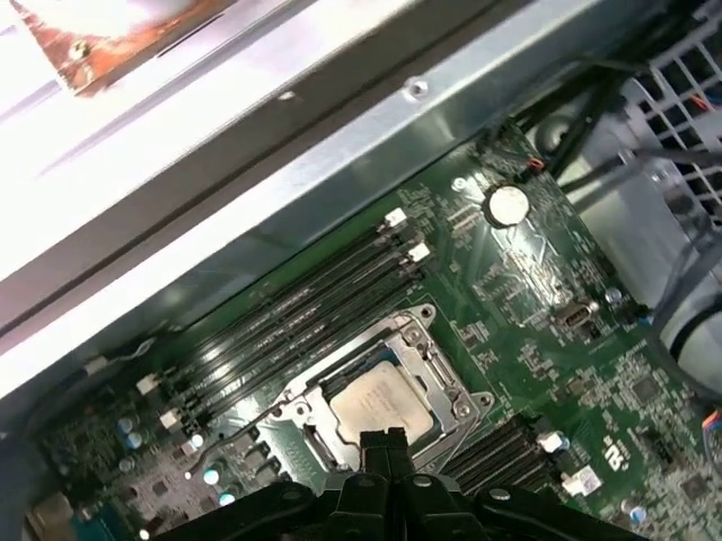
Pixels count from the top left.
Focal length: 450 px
How far away from the viewer does point column 558, row 49 sit? [cm] 17.4 cm
How much distance lies between point column 413, row 218 and point column 410, row 104, point to point? [cm] 15.1 cm
What's the depth to point column 316, row 375? [cm] 23.3 cm
